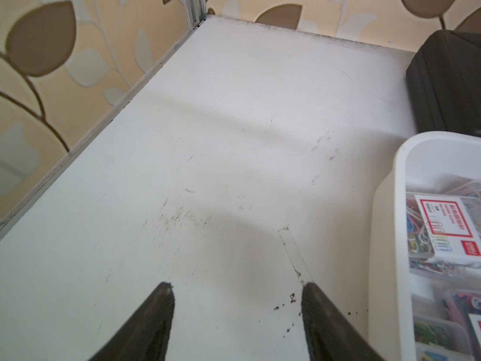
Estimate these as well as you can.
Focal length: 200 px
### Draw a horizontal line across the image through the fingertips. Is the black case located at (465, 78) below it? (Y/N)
N.

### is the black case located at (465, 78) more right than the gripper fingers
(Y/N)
Y

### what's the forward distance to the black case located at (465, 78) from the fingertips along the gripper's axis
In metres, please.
Looks like 0.189 metres.

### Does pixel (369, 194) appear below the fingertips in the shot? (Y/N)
N.

